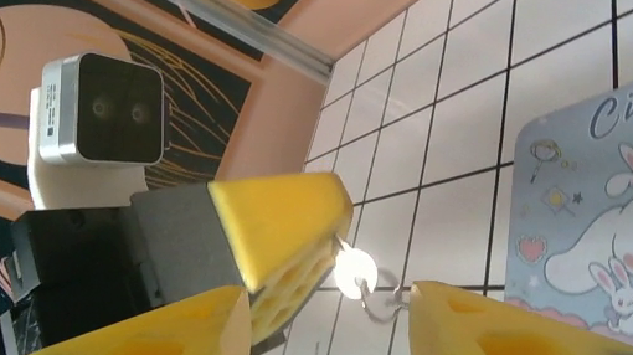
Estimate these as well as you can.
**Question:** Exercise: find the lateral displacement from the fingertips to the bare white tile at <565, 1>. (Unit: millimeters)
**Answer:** Around 210 millimeters to the right.

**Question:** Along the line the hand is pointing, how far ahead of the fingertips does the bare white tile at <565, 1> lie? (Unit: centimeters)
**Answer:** 35.8 centimeters ahead.

